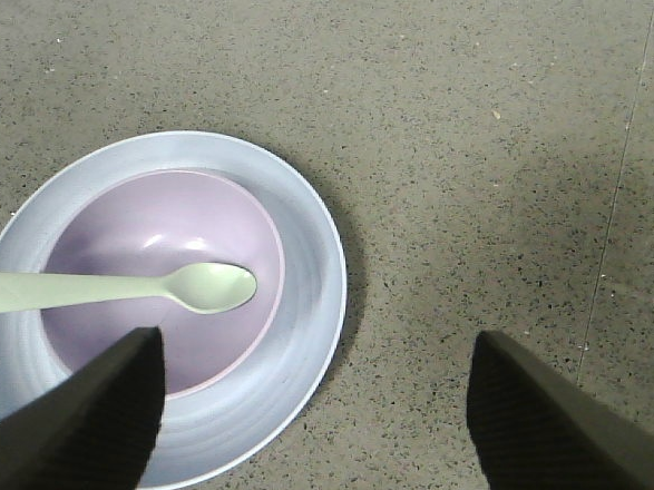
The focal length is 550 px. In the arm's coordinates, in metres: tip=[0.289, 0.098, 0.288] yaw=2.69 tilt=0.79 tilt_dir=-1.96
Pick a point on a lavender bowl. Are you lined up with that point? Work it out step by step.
Lavender bowl: pixel (167, 221)
Where the gripper would land if it went straight down: (333, 436)
Offset right in the image ≈ -0.108 m
Offset up in the image ≈ 0.129 m
Image right, in the arm's axes = (cos(yaw), sin(yaw)) = (cos(2.69), sin(2.69)) = (-0.900, 0.436)
Image up, in the arm's axes = (-sin(yaw), cos(yaw)) = (-0.436, -0.900)
Move = offset right * image right + offset up * image up = -0.108 * (-0.900, 0.436) + 0.129 * (-0.436, -0.900) = (0.041, -0.163) m
Target = tip + move = (0.289, 0.098) + (0.041, -0.163) = (0.330, -0.065) m
Length of the move = sqrt(0.041^2 + (-0.163)^2) = 0.168 m
Lined up (within 0.02 m)? 0.168 >= 0.02, so no
